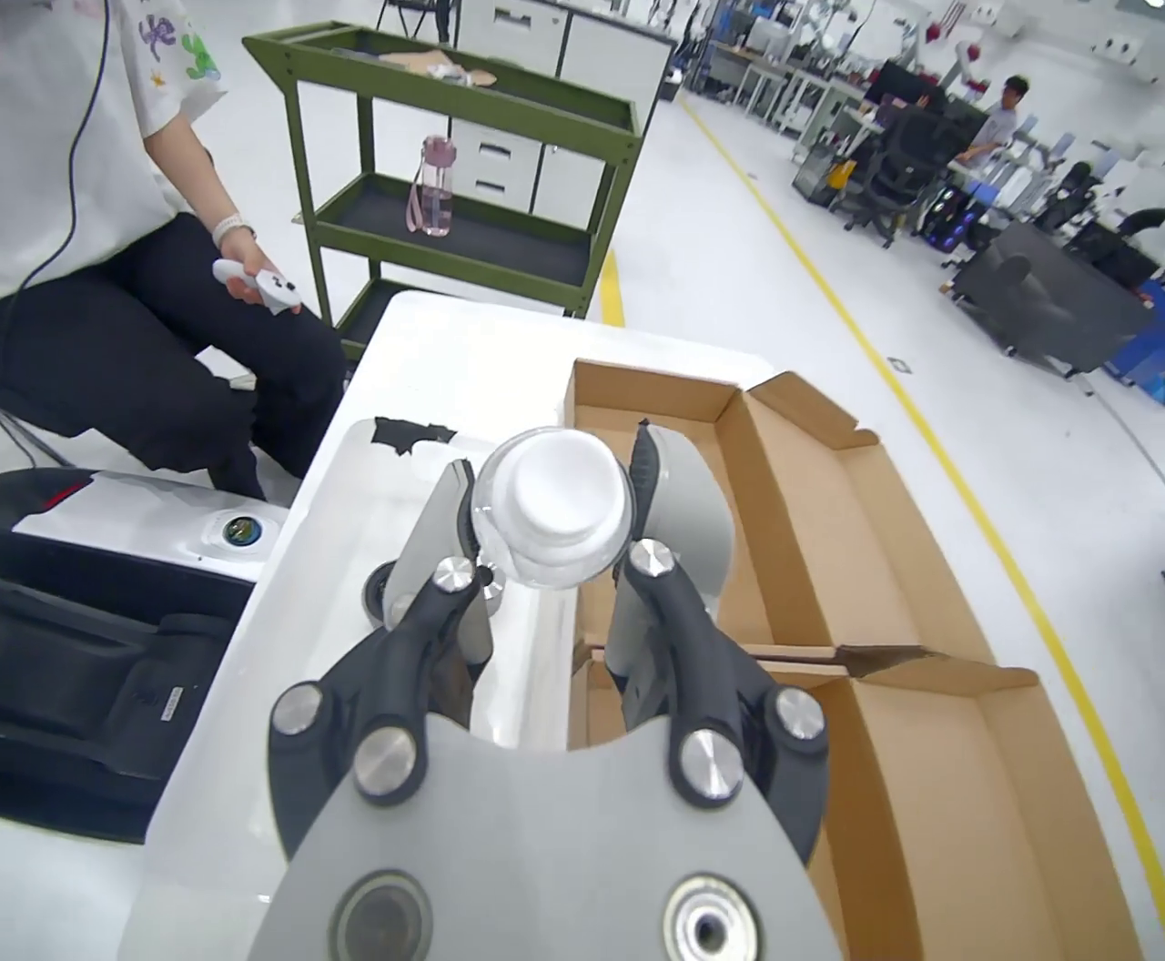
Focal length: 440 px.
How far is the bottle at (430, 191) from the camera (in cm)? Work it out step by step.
Actual size ≈ 21.8 cm
Endpoints: (426, 233), (436, 135)
Apparent size = √((436 - 426)² + (233 - 135)²) = 99 px
Distance from the camera = focal length × actual size / apparent size = 440 × 21.8 / 99 = 96.9 cm
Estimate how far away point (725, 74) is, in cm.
459.5
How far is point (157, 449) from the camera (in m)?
0.559
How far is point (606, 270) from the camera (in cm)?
202.6
